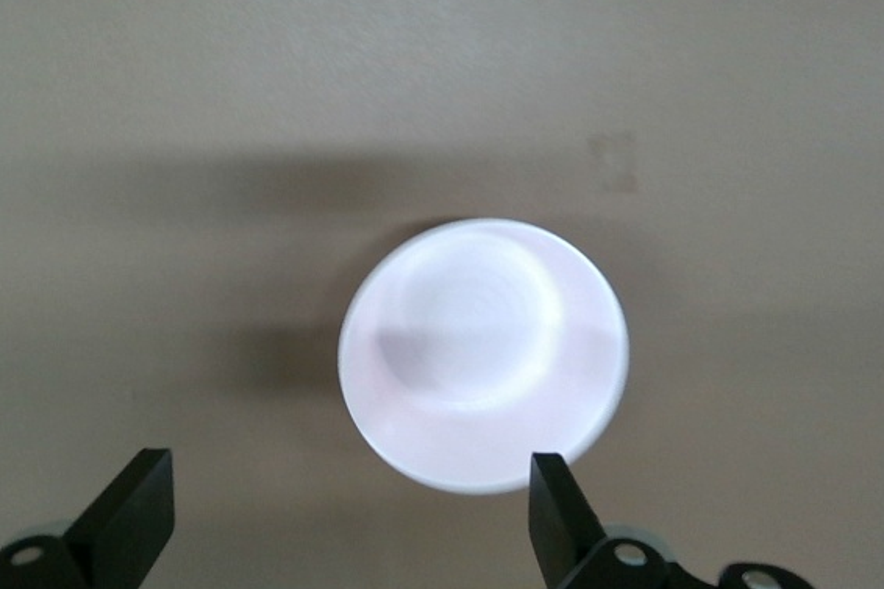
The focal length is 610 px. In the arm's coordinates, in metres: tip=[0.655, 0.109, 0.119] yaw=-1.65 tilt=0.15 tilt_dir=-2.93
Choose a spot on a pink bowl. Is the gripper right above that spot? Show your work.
Pink bowl: at (483, 355)
Where the gripper would land: (358, 310)
Error right in the picture: about 0.060 m
Error up in the picture: about -0.028 m
Picture right, in the arm's axes = (cos(yaw), sin(yaw)) = (cos(-1.65), sin(-1.65)) = (-0.079, -0.997)
Picture up, in the arm's axes = (-sin(yaw), cos(yaw)) = (0.997, -0.079)
Move = error right * picture right + error up * picture up = 0.060 * (-0.079, -0.997) + (-0.028) * (0.997, -0.079) = (-0.033, -0.058) m
Goal = tip + move = (0.655, 0.109) + (-0.033, -0.058) = (0.622, 0.051) m
Distance to move = sqrt((-0.033)^2 + (-0.058)^2) = 0.067 m
Lined up (within 0.02 m)? 0.067 >= 0.02, so no
